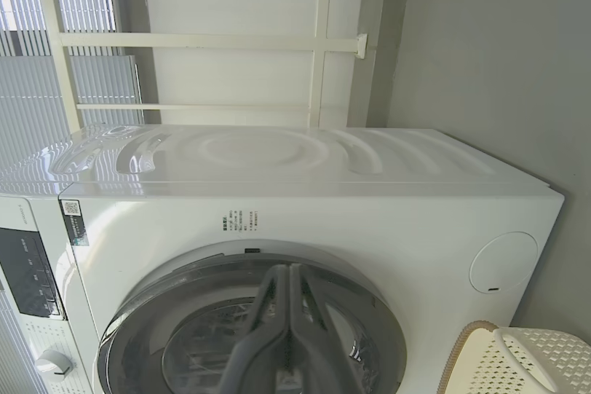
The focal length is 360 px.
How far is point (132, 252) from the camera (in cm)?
44.5
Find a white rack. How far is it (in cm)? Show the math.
Position in the image: (318, 44)
Endpoints: (50, 44), (366, 37)
Size in pixels = √((366 − 50)² + (44 − 37)²) = 316 px
Real size ≈ 87.4 cm
Distance = focal length × real size ÷ size in pixels = 360 × 87.4 ÷ 316 = 99.6 cm
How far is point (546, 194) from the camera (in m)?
0.464
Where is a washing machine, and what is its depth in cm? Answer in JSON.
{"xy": [140, 223], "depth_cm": 43.1}
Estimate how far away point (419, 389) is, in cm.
59.3
